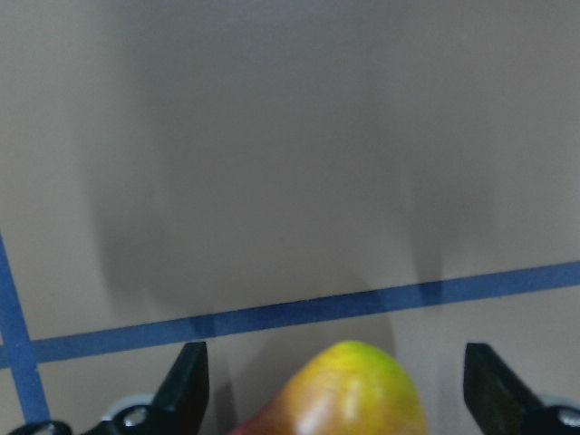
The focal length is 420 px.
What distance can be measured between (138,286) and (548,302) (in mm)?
175

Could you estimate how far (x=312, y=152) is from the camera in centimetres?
16.6

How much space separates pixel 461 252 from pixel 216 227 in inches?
4.01

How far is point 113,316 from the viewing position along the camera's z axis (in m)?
0.18

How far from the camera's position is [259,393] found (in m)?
0.18

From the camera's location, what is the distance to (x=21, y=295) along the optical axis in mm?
172

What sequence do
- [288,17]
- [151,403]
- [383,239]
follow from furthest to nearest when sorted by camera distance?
1. [383,239]
2. [288,17]
3. [151,403]

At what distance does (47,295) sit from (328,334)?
11.7cm

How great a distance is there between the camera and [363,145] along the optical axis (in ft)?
0.55

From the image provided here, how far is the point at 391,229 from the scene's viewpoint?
0.17 m

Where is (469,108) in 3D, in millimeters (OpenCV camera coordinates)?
(67, -42, 165)

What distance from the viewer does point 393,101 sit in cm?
16.3

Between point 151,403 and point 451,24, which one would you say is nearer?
point 151,403

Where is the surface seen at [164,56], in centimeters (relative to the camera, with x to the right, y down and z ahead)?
(-4.9, -5.9, 15.5)

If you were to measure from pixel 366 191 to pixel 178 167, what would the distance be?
7.5 centimetres

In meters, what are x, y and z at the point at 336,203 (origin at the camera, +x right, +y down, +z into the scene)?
(0.016, -0.005, 0.170)

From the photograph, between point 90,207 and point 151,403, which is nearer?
point 151,403

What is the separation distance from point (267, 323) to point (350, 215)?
57 millimetres

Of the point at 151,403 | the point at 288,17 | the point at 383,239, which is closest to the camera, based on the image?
the point at 151,403

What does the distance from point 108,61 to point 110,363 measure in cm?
12.3

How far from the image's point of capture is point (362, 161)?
16.7 cm

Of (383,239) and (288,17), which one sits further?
(383,239)

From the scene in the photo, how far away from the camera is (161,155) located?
0.16m
